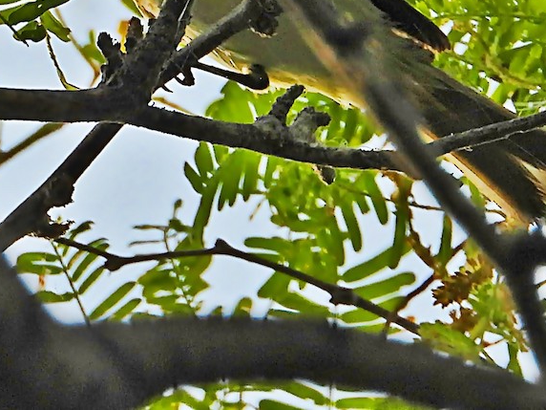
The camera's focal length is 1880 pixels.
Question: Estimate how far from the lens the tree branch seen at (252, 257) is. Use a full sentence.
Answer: Measured from the camera, the tree branch seen at (252, 257) is 0.484 m away.

